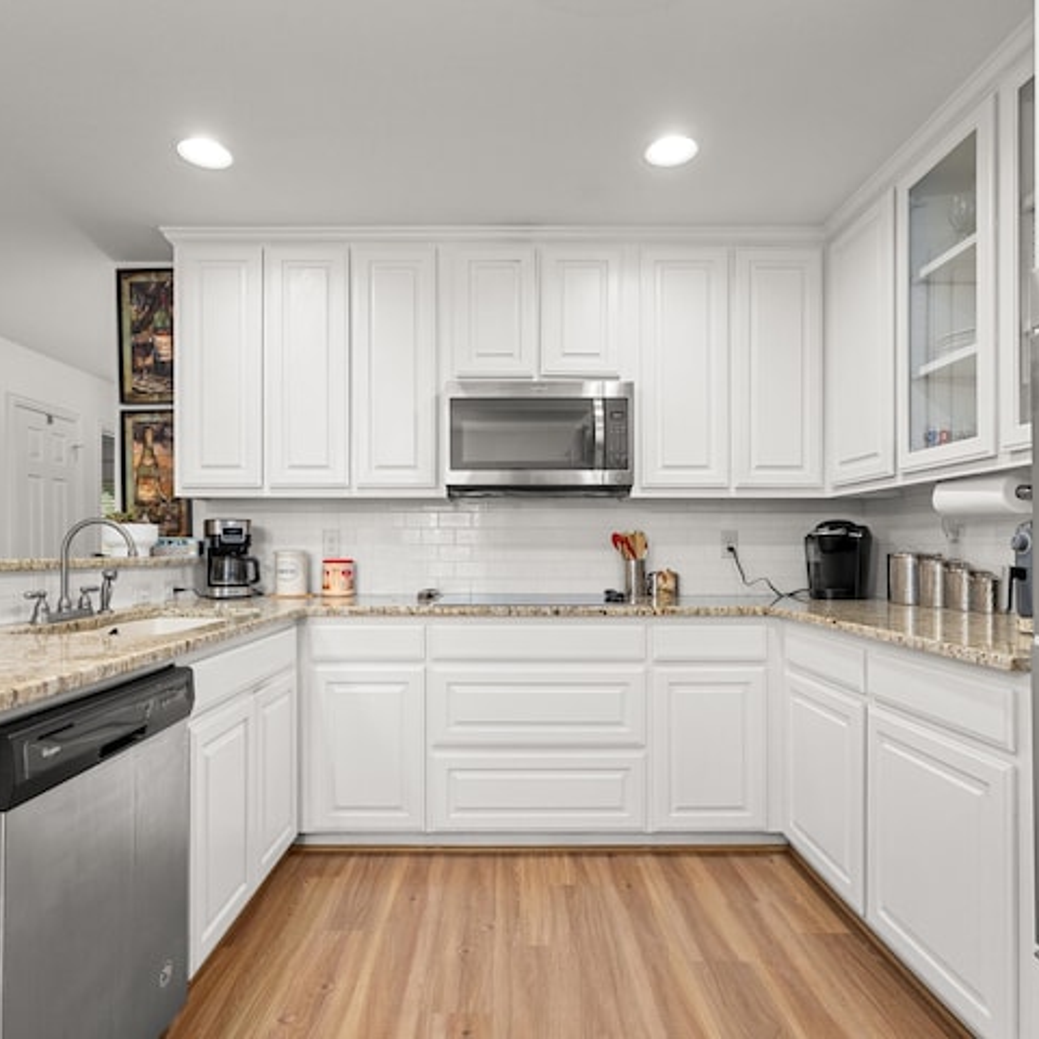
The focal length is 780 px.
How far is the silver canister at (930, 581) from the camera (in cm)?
267.8
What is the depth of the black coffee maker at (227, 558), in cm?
323.6
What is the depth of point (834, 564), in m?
3.164
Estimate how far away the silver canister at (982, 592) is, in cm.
248.4
